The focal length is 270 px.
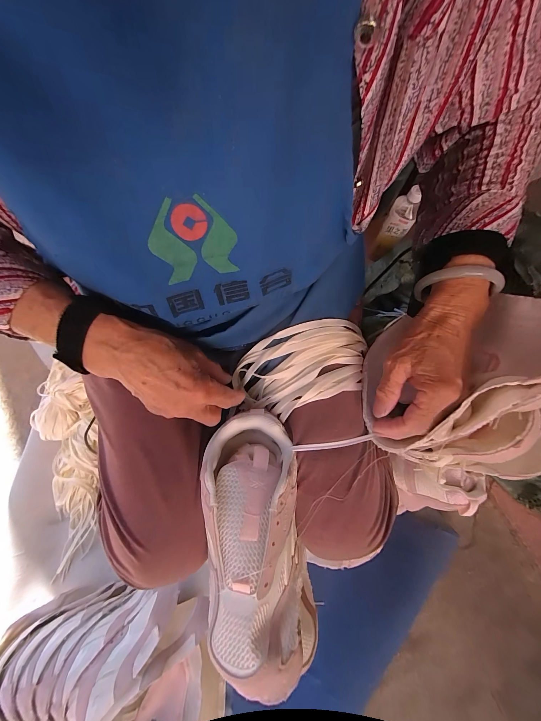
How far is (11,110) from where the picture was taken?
0.436 feet

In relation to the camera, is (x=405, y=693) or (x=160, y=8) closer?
(x=160, y=8)

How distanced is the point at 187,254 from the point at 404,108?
165 millimetres

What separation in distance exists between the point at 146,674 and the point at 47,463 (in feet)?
1.508

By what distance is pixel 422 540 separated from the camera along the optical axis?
56.6 cm

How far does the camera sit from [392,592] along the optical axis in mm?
553

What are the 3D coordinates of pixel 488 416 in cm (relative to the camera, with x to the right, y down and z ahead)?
(18.6, 4.9, 23.3)

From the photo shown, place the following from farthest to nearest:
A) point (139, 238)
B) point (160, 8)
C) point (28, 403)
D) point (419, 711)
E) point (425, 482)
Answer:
point (28, 403), point (419, 711), point (425, 482), point (139, 238), point (160, 8)

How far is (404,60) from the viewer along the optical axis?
0.471 ft

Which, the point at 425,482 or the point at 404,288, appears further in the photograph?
the point at 404,288

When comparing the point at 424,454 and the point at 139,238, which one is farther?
the point at 424,454

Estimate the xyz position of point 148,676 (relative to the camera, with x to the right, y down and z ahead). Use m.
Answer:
(-0.188, 0.485, 0.412)

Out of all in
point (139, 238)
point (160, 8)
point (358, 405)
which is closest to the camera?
point (160, 8)

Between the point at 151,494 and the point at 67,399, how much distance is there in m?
0.444

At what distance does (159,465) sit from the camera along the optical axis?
268 millimetres

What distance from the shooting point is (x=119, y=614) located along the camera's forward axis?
1.542ft

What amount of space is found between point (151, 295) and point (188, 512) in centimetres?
20.5

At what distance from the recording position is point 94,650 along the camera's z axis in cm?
43.1

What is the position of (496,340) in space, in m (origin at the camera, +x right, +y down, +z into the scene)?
(0.213, -0.019, 0.259)

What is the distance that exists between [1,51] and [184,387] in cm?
20.1

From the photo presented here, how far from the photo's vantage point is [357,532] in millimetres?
269

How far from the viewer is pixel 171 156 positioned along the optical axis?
16.2cm

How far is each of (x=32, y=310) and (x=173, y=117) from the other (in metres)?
0.169
